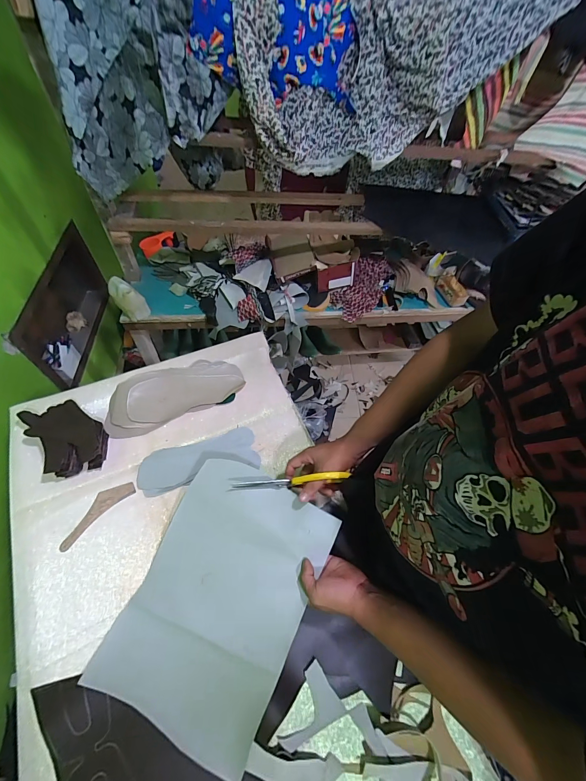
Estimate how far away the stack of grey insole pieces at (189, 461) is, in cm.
68.6
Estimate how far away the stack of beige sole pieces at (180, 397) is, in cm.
74.5
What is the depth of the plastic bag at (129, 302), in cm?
101.0
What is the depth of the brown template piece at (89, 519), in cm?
61.8
